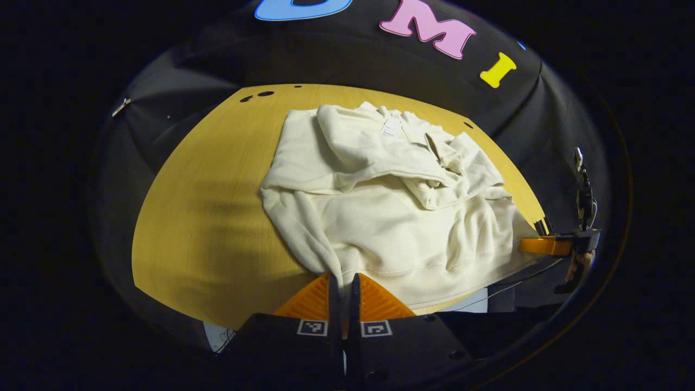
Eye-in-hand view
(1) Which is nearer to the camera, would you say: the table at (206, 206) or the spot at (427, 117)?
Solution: The table at (206, 206).
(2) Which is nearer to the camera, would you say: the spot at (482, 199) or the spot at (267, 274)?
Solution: The spot at (267, 274).
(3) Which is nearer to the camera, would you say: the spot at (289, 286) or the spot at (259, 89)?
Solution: The spot at (289, 286).
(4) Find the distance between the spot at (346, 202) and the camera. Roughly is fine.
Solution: 8 inches.
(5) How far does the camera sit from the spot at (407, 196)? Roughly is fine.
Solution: 9 inches.
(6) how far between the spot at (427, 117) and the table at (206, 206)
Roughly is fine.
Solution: 27 inches.
